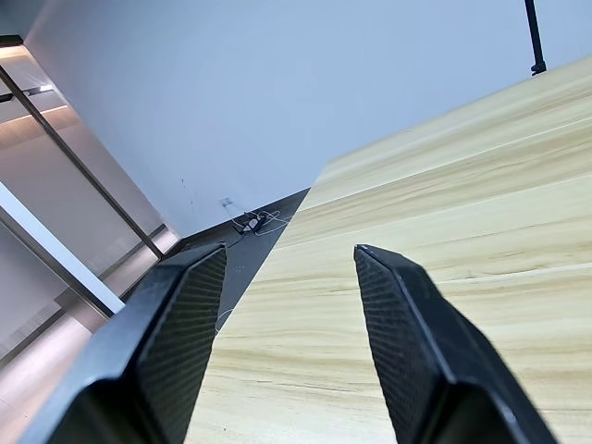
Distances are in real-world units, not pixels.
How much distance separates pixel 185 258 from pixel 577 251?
31.0 cm

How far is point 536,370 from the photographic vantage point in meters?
0.18

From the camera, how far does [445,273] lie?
28.7cm

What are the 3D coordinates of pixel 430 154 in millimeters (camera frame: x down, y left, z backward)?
(-161, -254, -543)

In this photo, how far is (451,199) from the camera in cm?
38.7

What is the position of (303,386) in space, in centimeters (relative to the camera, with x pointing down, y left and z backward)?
(14.1, -0.4, -26.5)

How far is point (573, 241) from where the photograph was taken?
243 mm

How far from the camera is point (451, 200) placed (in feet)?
1.26

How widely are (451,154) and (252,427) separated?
20.07 inches

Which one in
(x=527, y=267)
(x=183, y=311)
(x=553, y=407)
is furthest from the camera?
(x=527, y=267)

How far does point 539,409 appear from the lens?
169 millimetres

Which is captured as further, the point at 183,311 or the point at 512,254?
the point at 512,254

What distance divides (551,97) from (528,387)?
1.754 feet

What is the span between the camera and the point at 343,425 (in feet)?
0.71

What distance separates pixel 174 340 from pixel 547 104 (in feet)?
2.12

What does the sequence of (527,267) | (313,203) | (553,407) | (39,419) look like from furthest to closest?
(313,203) > (527,267) > (553,407) > (39,419)

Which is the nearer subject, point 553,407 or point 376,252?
point 376,252

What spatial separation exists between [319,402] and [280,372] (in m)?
0.06

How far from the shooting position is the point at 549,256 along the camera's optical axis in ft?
0.80

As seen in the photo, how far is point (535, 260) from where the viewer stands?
0.816ft

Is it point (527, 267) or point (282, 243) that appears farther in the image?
point (282, 243)

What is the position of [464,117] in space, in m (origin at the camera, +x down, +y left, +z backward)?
(-0.260, -0.360, -0.611)

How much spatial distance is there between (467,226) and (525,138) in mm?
213
